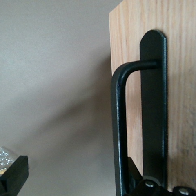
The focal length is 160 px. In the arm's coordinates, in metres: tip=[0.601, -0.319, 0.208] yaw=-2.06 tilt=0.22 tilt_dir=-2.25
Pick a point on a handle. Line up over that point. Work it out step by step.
Handle: at (119, 123)
Spot straight below the gripper: (60, 105)
Error right in the image ~ 0.028 m
Error up in the image ~ 0.044 m (as if seen from straight overhead; perspective puts the point's pixel below the landing spot)
Image right, in the arm's axes = (cos(yaw), sin(yaw)) = (cos(-2.06), sin(-2.06)) = (-0.470, -0.883)
Image up, in the arm's axes = (-sin(yaw), cos(yaw)) = (0.883, -0.470)
Move = error right * image right + error up * image up = 0.028 * (-0.470, -0.883) + 0.044 * (0.883, -0.470) = (0.026, -0.045) m
New position = tip + move = (0.601, -0.319) + (0.026, -0.045) = (0.627, -0.364) m
Length of the move = sqrt(0.026**2 + (-0.045)**2) = 0.052 m
Lined up before moving (within 0.02 m)? 0.052 >= 0.02, so no
